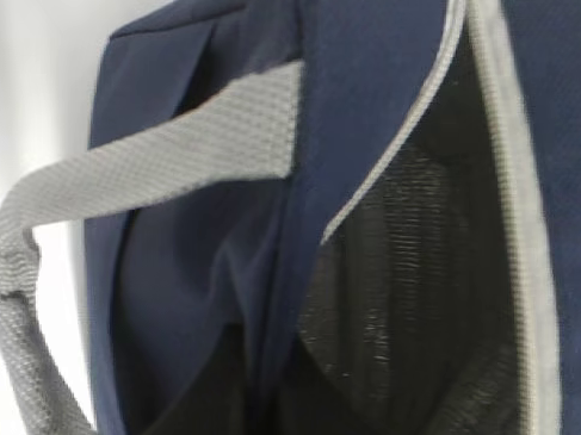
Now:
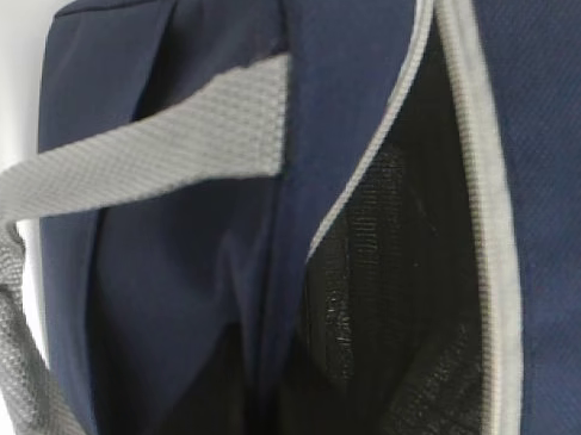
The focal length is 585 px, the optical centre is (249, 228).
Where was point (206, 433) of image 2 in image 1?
on the gripper
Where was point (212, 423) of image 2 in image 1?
on the gripper
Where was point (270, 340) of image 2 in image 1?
on the gripper
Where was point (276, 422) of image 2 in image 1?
on the gripper
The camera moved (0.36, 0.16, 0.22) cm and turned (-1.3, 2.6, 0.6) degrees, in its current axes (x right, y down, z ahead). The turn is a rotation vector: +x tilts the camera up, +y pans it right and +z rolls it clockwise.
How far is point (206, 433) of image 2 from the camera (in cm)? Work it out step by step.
In image 1: it moves with the camera, so can't triangulate
Depth ≈ 7.7 cm
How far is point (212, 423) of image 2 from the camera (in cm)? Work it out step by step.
In image 1: it moves with the camera, so can't triangulate
Depth ≈ 8.0 cm
